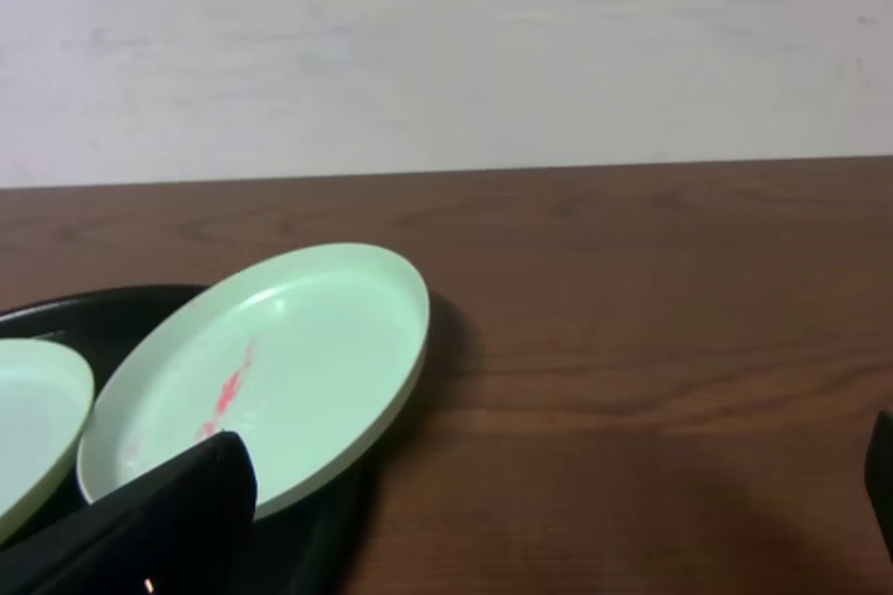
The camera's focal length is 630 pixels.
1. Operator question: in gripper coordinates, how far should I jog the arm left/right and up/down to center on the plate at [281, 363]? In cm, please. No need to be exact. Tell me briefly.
The gripper should go 15 cm left and 13 cm down.
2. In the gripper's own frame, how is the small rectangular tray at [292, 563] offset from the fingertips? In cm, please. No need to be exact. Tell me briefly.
You'd move 10 cm left, 16 cm down and 11 cm forward.
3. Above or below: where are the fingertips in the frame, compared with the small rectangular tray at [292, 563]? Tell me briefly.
In the frame, the fingertips are above the small rectangular tray at [292, 563].
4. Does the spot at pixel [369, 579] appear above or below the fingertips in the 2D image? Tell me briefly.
In the 2D image, the spot at pixel [369, 579] is below the fingertips.
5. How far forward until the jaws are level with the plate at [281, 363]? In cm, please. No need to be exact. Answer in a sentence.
In the pointing direction, the distance still to close between the jaws and the plate at [281, 363] is 22 cm.
